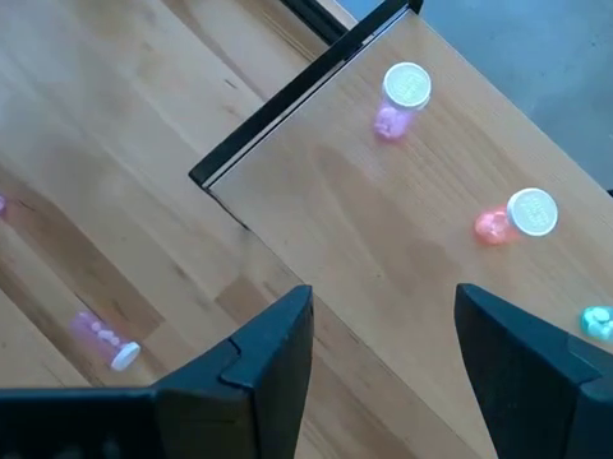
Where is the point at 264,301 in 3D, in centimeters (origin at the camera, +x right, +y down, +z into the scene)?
(-3.9, 7.1, 41.8)

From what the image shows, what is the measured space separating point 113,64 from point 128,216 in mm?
166

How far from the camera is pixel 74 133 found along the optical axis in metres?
0.450

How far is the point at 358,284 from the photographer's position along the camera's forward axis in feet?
0.883

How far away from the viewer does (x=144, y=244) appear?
430 mm

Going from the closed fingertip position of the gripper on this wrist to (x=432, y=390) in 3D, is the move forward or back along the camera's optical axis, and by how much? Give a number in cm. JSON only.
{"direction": "forward", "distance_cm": 15.0}

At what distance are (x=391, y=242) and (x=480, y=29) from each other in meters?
1.419

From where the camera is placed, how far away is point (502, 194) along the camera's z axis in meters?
0.276

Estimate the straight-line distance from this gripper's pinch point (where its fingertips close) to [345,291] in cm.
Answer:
16.3

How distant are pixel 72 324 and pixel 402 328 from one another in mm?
325

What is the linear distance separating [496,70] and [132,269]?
53.65 inches

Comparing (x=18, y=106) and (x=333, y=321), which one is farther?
(x=18, y=106)

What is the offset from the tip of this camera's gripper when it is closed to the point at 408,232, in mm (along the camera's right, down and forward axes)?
(46, -17, 167)

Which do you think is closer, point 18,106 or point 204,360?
point 204,360

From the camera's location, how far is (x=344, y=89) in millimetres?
292

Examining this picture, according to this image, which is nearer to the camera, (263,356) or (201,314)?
(263,356)

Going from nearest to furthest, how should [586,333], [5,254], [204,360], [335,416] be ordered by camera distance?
[204,360]
[586,333]
[335,416]
[5,254]

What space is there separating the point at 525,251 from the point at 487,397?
0.218 metres

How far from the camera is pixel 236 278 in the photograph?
422 mm

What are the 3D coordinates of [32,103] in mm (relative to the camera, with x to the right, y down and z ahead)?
(-279, -129, 457)

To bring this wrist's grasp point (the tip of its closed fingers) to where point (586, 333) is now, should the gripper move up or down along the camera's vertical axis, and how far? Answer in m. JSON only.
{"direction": "down", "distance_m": 0.052}

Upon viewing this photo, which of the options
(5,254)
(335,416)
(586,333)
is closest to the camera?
(586,333)

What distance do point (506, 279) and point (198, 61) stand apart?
1.256 ft

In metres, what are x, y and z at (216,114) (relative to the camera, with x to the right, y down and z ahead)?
(-0.093, -0.122, 0.451)

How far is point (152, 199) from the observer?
0.437 m

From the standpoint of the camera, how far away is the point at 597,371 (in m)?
0.058

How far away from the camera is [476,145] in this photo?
282mm
